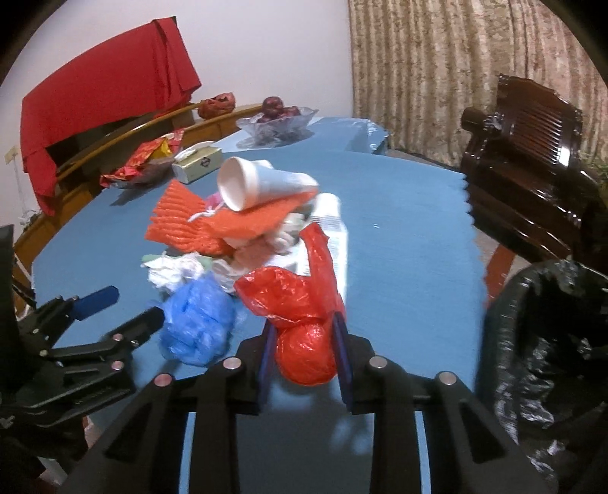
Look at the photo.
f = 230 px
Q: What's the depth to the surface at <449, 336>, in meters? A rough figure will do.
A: I'd say 0.17 m.
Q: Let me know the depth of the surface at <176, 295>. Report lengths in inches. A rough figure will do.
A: Close to 8 in.
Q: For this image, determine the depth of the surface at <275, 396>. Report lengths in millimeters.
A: 156 mm or so.
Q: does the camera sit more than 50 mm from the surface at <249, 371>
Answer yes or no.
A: Yes.
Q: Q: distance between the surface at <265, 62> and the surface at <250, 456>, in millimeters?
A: Roughly 2169 mm in a straight line.
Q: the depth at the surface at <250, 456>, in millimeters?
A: Estimated at 120 mm.
